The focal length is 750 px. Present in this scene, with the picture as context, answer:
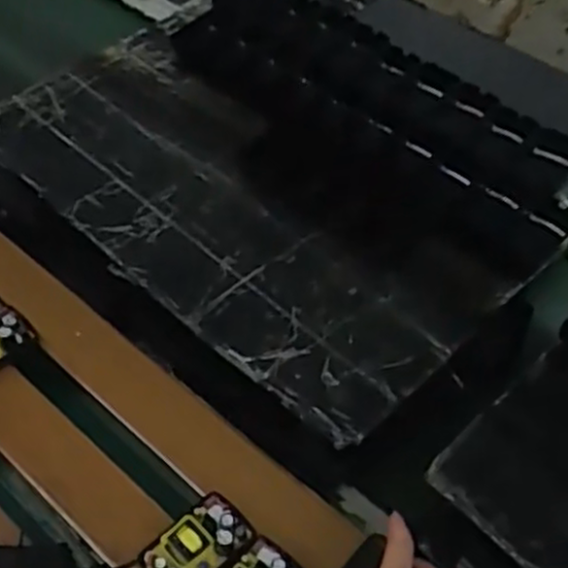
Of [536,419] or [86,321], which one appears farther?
[86,321]

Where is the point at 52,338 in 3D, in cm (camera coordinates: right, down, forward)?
(-18.2, 4.3, 57.8)

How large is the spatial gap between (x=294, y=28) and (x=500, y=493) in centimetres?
56.0

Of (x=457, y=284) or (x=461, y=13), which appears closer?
(x=461, y=13)

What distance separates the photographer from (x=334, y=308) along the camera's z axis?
593mm

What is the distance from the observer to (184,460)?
1.708 ft

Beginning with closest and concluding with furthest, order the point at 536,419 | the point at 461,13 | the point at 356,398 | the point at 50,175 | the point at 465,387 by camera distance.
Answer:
the point at 461,13
the point at 536,419
the point at 356,398
the point at 465,387
the point at 50,175

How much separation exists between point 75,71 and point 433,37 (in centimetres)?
36.1

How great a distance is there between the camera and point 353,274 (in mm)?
611

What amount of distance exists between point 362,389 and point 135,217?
245mm

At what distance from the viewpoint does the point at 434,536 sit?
1.588ft

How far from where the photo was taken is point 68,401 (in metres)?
0.549

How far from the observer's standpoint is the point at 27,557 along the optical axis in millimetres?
511

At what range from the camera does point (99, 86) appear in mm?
764

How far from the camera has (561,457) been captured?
0.476 metres

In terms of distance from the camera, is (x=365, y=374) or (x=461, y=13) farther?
(x=365, y=374)

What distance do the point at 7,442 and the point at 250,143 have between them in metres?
0.335

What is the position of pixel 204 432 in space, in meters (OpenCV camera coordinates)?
(-0.057, 0.106, 0.530)

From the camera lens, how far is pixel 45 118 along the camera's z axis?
0.722 meters

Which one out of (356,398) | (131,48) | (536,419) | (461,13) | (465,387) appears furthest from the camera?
(131,48)

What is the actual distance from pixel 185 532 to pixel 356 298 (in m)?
0.234

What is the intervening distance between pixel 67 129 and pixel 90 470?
1.138 ft

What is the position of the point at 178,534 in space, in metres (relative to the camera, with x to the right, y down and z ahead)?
(-0.066, 0.155, 0.456)
